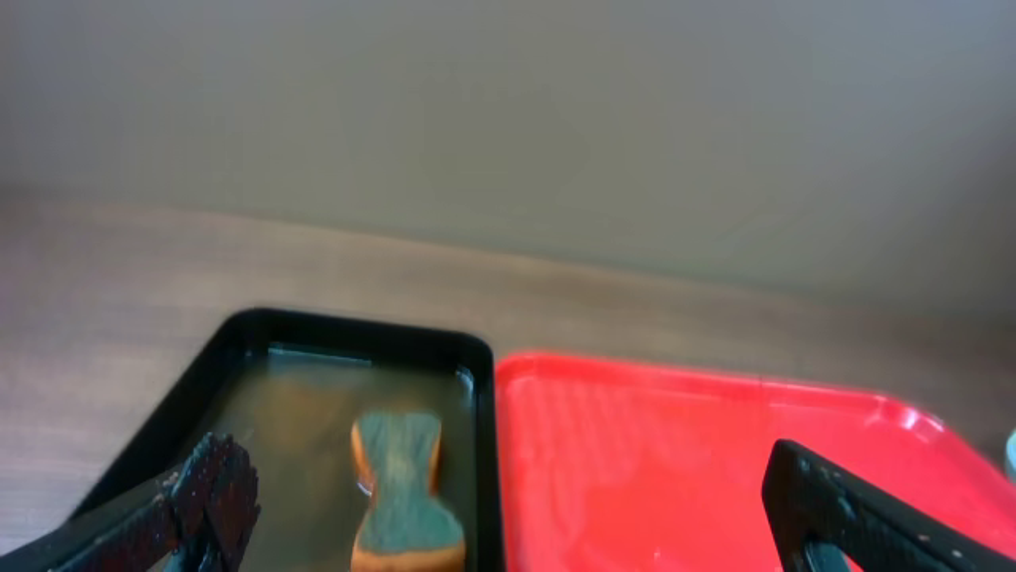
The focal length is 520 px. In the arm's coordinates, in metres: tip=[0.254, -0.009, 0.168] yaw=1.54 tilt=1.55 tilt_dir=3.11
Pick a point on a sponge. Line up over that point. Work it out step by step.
Sponge: pixel (410, 541)
Spot straight below the gripper: below the image
Error right in the image ≈ -0.017 m
Error up in the image ≈ 0.092 m
Image right, in the arm's axes = (cos(yaw), sin(yaw)) = (cos(1.54), sin(1.54)) = (0.031, 1.000)
Image up, in the arm's axes = (-sin(yaw), cos(yaw)) = (-1.000, 0.031)
Move = error right · image right + error up · image up = -0.017 · (0.031, 1.000) + 0.092 · (-1.000, 0.031) = (-0.093, -0.014) m
Goal = tip + move = (0.254, -0.009) + (-0.093, -0.014) = (0.161, -0.023) m
Length of the move = √((-0.093)² + (-0.014)²) = 0.094 m
Lined up before the move (within 0.02 m)? 0.094 ≥ 0.02, so no
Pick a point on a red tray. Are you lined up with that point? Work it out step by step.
Red tray: pixel (637, 442)
Spot straight below the gripper: below the image
Error right in the image ≈ 0.130 m
Error up in the image ≈ 0.212 m
Image right, in the arm's axes = (cos(yaw), sin(yaw)) = (cos(1.54), sin(1.54)) = (0.031, 1.000)
Image up, in the arm's axes = (-sin(yaw), cos(yaw)) = (-1.000, 0.031)
Move = error right · image right + error up · image up = 0.130 · (0.031, 1.000) + 0.212 · (-1.000, 0.031) = (-0.208, 0.137) m
Goal = tip + move = (0.254, -0.009) + (-0.208, 0.137) = (0.046, 0.128) m
Length of the move = √((-0.208)² + 0.137²) = 0.249 m
Lined up (within 0.02 m)? 0.249 ≥ 0.02, so no
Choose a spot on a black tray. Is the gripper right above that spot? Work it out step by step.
Black tray: pixel (294, 371)
Spot straight below the gripper: below the image
Error right in the image ≈ -0.122 m
Error up in the image ≈ 0.230 m
Image right, in the arm's axes = (cos(yaw), sin(yaw)) = (cos(1.54), sin(1.54)) = (0.031, 1.000)
Image up, in the arm's axes = (-sin(yaw), cos(yaw)) = (-1.000, 0.031)
Move = error right · image right + error up · image up = -0.122 · (0.031, 1.000) + 0.230 · (-1.000, 0.031) = (-0.234, -0.115) m
Goal = tip + move = (0.254, -0.009) + (-0.234, -0.115) = (0.020, -0.124) m
Length of the move = √((-0.234)² + (-0.115)²) = 0.261 m
Lined up (within 0.02 m)? 0.261 ≥ 0.02, so no
